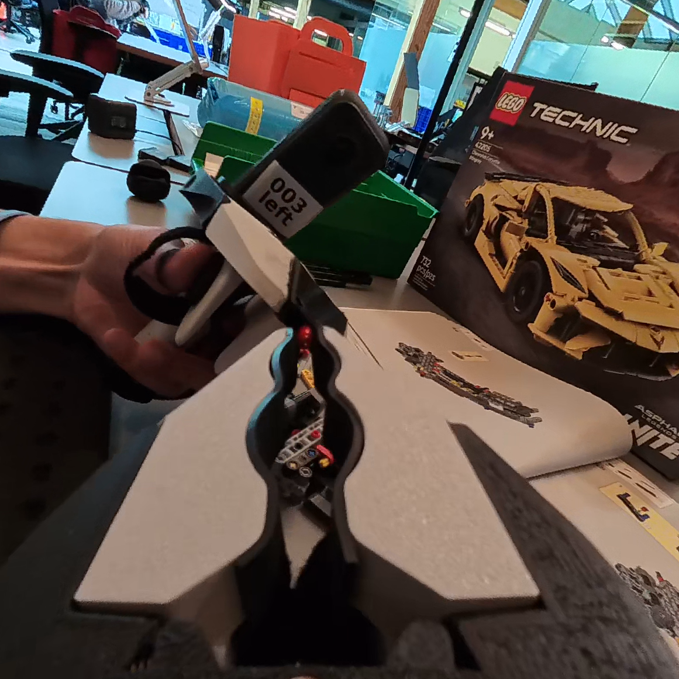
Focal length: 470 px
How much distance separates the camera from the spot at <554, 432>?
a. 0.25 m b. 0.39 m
b
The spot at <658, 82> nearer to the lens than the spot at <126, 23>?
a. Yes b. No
b
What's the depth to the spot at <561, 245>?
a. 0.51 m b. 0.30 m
a
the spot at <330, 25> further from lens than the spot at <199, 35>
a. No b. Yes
a
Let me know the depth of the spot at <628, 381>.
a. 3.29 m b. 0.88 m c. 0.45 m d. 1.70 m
c
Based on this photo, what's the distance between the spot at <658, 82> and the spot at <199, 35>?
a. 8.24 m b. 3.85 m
b
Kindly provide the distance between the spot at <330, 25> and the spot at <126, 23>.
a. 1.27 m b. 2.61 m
b
